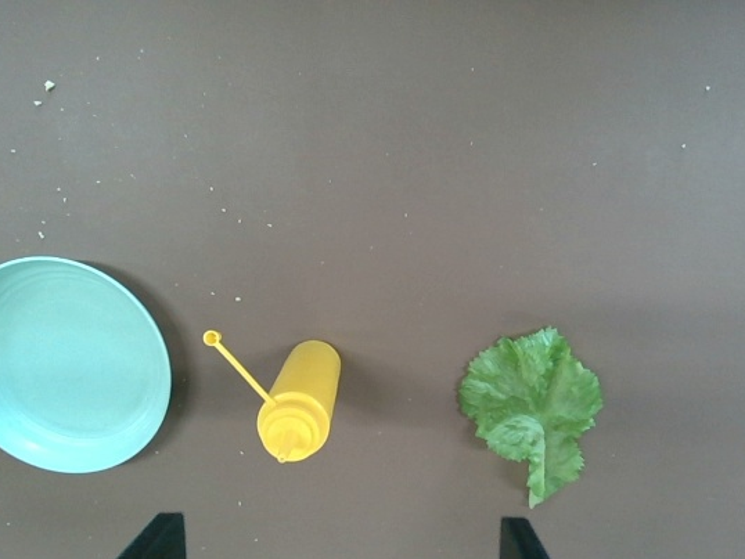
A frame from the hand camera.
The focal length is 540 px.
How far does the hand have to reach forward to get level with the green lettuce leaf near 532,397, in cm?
About 31.2 centimetres.
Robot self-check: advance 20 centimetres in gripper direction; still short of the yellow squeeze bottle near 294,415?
No.
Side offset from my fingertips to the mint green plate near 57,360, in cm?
28.5 centimetres to the left.
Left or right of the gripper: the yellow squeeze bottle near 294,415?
Left.
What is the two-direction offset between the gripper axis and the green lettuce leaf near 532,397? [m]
0.148 metres to the right and 0.034 metres down.
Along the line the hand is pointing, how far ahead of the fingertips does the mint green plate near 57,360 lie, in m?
About 0.329 metres.
